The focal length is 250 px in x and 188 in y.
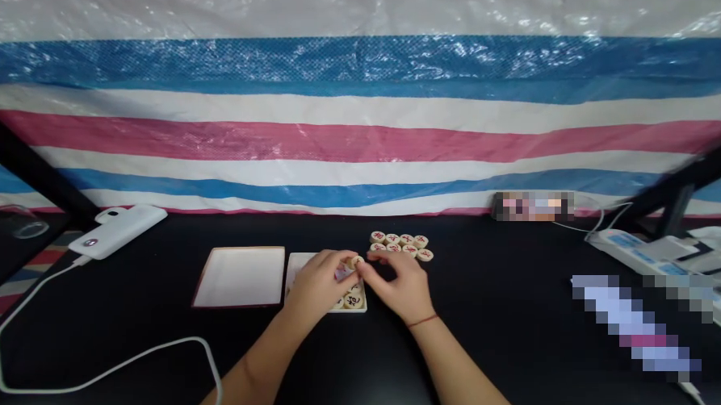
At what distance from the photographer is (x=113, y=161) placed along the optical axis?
0.341 m

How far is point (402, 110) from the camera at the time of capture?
34.4 centimetres

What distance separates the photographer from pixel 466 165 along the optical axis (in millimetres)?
455

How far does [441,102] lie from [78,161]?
1.824ft

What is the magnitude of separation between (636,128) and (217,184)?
68.7 cm

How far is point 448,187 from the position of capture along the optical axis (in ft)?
1.684

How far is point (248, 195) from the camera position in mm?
437

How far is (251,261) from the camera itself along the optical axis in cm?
41.0

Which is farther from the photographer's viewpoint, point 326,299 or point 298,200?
point 298,200

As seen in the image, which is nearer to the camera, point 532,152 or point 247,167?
point 247,167

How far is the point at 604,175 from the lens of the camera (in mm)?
581

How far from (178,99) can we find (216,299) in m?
0.374

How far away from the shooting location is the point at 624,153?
0.537m

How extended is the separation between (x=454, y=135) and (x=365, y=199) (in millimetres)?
195

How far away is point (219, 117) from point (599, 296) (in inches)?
27.28

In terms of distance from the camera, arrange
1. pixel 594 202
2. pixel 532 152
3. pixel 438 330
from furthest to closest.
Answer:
pixel 594 202, pixel 532 152, pixel 438 330

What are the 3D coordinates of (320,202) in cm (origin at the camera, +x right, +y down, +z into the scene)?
(-7.4, -0.1, 45.7)

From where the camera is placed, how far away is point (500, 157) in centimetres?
44.3

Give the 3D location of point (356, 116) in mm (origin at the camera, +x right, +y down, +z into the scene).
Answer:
(-6, -156, 349)

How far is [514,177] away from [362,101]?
376 millimetres

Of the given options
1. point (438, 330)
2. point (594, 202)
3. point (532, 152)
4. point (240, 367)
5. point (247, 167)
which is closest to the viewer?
point (240, 367)

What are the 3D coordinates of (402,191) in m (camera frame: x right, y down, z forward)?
(0.074, -0.027, 0.481)
